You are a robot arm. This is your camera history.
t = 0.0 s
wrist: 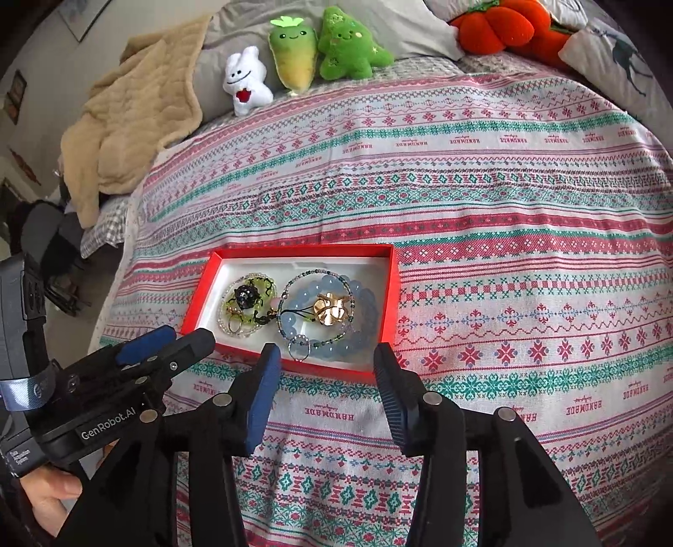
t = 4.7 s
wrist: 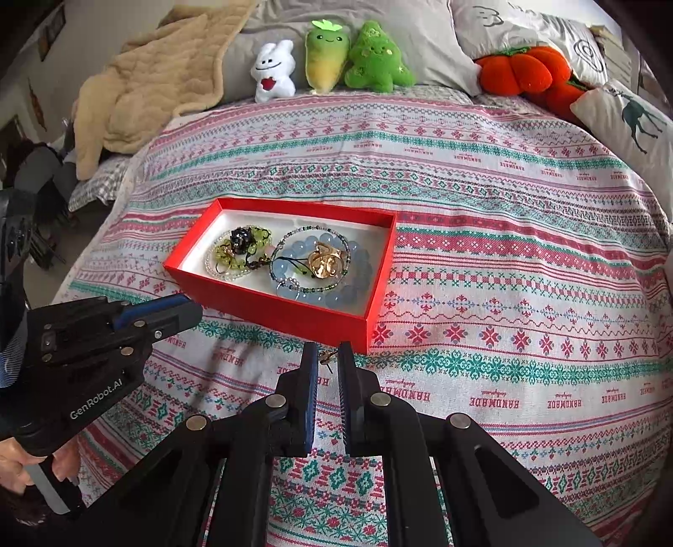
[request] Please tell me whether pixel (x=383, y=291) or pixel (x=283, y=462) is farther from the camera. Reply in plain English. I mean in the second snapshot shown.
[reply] Given pixel (x=383, y=291) and pixel (x=283, y=462), the farther one from the lens is pixel (x=383, y=291).
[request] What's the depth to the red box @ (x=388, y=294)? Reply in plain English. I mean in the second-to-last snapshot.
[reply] The range from the camera to the red box @ (x=388, y=294) is 16.4 cm.
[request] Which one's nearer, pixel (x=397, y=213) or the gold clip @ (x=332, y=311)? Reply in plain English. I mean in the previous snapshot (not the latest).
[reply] Looking at pixel (x=397, y=213) and the gold clip @ (x=332, y=311), what sits nearer the lens is the gold clip @ (x=332, y=311).
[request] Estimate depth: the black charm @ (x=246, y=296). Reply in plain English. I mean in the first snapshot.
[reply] Along the camera's viewing axis, the black charm @ (x=246, y=296) is 21.6 cm out.
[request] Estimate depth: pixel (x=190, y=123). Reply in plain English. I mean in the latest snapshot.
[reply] The camera is separated from pixel (x=190, y=123) by 47.6 cm.
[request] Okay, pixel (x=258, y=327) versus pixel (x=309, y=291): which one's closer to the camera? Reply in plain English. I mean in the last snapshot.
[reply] Between pixel (x=258, y=327) and pixel (x=309, y=291), the one closer to the camera is pixel (x=309, y=291).
